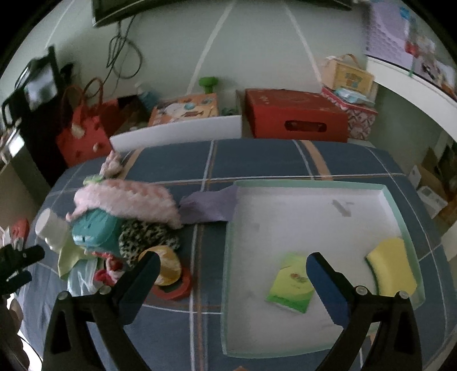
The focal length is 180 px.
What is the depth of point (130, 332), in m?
0.148
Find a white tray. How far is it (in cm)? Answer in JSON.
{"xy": [314, 337], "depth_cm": 13.8}
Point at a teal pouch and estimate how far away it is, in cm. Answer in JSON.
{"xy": [94, 231], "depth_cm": 15.4}
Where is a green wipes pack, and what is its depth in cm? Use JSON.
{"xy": [291, 285], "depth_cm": 16.3}
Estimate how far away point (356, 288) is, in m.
0.061
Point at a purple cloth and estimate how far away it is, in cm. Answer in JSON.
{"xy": [208, 205], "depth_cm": 22.6}
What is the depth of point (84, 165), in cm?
40.3
